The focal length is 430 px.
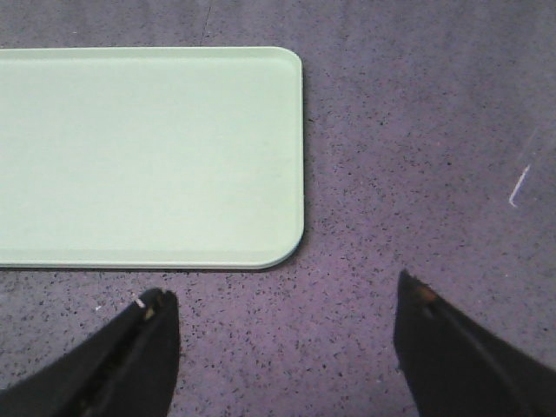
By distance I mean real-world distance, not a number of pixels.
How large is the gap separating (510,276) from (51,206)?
0.33m

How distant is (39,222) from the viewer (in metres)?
0.32

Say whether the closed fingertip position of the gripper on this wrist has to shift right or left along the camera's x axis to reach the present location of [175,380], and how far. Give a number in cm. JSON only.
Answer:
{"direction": "left", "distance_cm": 2.9}

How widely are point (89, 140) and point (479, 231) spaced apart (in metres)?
0.33

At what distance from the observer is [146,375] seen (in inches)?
3.68

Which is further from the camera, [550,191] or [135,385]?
[550,191]

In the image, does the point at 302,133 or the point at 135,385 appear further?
the point at 302,133

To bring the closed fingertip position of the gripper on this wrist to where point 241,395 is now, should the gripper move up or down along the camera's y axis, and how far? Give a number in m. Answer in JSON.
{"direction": "down", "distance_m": 0.080}

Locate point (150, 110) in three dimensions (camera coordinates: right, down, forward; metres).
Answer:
(-0.116, -0.082, 0.401)

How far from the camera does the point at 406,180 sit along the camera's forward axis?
13.46 inches

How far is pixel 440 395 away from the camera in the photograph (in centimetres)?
8.8

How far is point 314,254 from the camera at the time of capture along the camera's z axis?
11.84 inches

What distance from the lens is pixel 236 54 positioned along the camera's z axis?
0.45m

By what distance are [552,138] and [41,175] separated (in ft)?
1.40

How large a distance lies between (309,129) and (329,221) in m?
0.10

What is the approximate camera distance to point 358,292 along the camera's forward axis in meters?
0.28

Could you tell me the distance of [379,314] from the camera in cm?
27.2

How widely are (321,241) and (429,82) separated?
8.55 inches

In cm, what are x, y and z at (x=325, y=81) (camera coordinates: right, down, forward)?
(5.0, -11.7, 42.7)

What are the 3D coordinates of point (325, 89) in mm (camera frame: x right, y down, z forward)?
(49, -106, 419)

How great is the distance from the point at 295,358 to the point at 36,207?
0.23 m

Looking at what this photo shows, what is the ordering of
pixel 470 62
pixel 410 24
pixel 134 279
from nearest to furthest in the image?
1. pixel 134 279
2. pixel 470 62
3. pixel 410 24

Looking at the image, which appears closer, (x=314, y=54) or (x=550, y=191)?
(x=550, y=191)

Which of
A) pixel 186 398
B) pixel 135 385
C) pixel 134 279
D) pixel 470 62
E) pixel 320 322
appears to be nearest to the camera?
pixel 135 385

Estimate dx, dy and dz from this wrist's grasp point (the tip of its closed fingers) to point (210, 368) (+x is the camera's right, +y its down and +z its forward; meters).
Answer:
(-0.041, 0.069, 0.139)

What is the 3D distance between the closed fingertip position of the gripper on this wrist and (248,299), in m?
0.17

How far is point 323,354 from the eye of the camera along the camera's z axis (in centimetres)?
25.8
